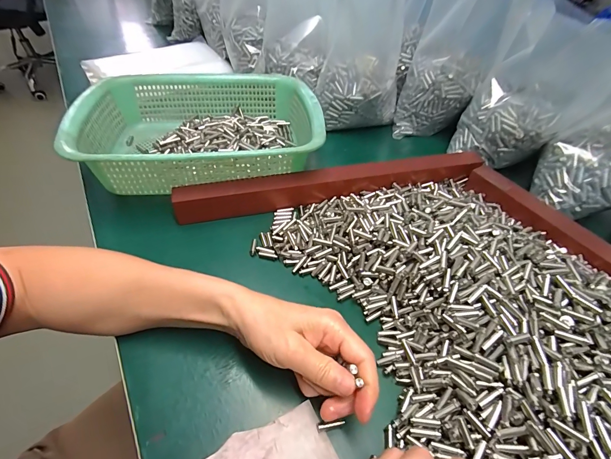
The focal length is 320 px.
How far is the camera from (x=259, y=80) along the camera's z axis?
1.639ft

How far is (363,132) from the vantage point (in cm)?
54.9

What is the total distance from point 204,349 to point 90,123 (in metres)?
0.318

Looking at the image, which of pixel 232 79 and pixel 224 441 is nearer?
pixel 224 441

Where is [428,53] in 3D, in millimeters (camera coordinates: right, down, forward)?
(184, -262, 476)

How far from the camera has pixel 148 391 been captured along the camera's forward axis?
25.6 centimetres

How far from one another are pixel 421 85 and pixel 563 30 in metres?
0.170

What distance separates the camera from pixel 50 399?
414 mm

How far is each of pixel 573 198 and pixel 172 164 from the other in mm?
464

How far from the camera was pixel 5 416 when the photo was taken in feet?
1.264

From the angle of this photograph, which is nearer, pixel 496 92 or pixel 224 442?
pixel 224 442

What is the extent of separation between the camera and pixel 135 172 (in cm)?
35.2

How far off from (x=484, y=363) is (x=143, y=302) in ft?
0.897

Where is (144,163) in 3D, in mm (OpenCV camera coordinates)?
(-173, -71, 345)

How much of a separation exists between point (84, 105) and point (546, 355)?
532 mm

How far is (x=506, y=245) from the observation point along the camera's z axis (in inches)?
12.13

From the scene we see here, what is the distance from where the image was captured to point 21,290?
255 millimetres

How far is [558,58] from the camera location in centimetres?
39.5

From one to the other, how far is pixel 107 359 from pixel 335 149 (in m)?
0.475

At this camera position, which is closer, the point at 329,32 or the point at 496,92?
the point at 496,92

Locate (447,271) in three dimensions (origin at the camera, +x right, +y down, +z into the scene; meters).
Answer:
(0.127, 0.037, 0.286)

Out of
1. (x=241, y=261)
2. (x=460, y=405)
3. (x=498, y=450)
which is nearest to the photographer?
(x=498, y=450)

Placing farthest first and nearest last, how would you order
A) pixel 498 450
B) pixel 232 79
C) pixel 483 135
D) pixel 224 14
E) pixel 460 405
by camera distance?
pixel 224 14 > pixel 232 79 > pixel 483 135 > pixel 460 405 > pixel 498 450
